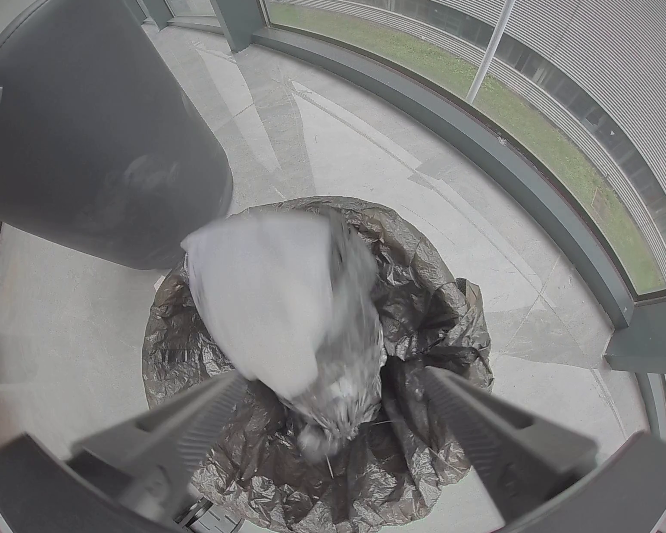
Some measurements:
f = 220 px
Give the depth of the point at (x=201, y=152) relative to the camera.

295 millimetres

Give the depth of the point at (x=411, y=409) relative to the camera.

133 millimetres

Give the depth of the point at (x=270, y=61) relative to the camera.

531 millimetres

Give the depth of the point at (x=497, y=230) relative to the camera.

367 millimetres

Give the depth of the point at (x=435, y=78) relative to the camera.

379 millimetres

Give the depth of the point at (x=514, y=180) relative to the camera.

348 millimetres

